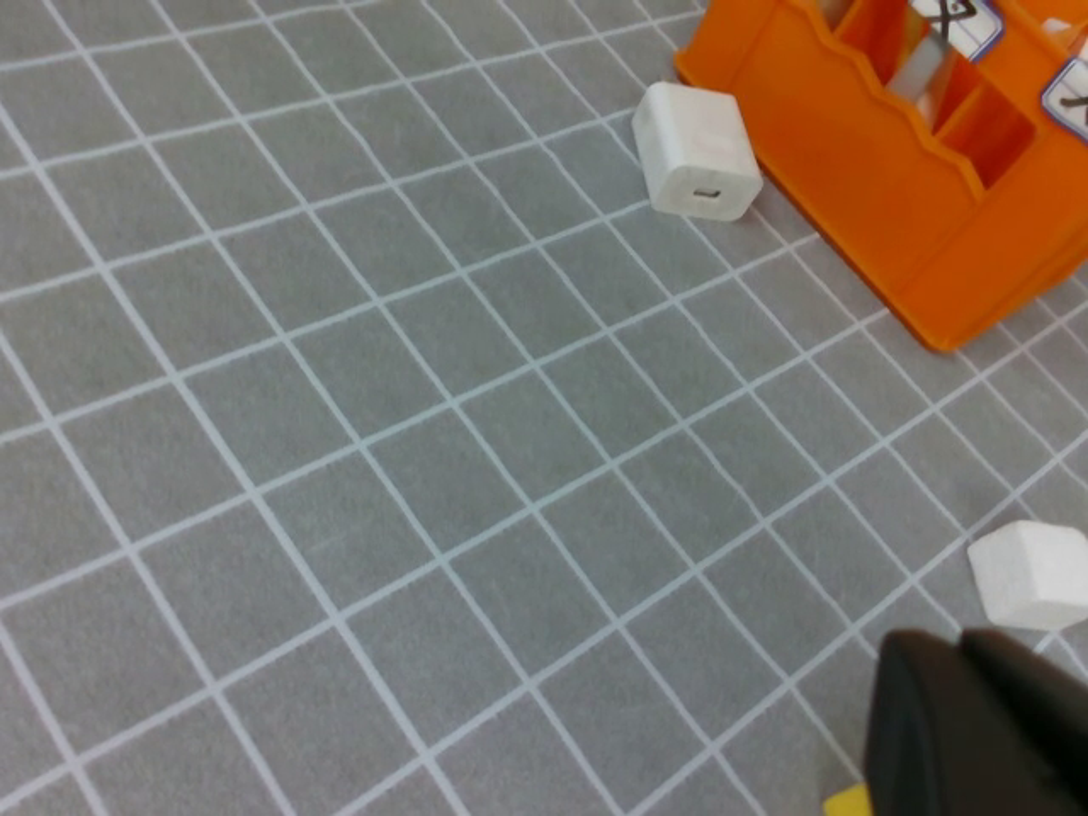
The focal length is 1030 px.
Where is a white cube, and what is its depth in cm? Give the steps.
Location: (1036, 573)
Edge pixels: (1027, 521), (1027, 629)
Size in the image = 629 − 521 = 108 px
Actual size ≈ 4.2 cm
Distance from the camera = focal length × actual size ÷ size in the image = 1030 × 4.2 ÷ 108 = 40.1 cm
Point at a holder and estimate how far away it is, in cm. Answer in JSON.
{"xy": [884, 153], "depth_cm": 45.6}
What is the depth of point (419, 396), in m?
0.363
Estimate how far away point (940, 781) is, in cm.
8.6
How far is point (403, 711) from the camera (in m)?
0.303
